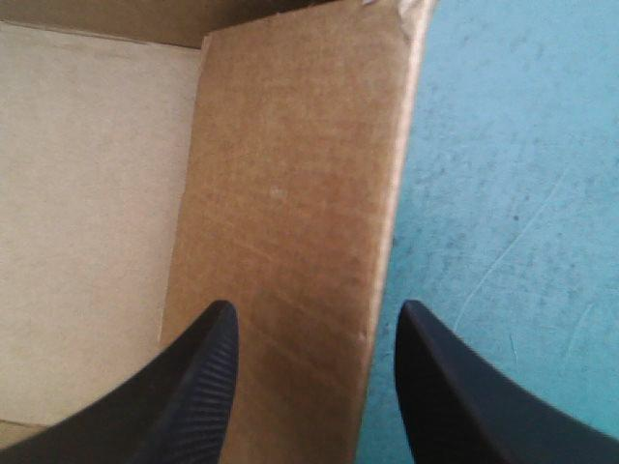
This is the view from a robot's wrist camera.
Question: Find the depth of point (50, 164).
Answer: Around 21.2 cm.

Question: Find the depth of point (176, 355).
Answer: Around 9.1 cm.

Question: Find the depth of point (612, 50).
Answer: Around 19.8 cm.

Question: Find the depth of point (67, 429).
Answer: Around 6.7 cm.

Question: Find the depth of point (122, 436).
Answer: Around 6.5 cm.

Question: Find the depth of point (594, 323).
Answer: Around 20.4 cm.

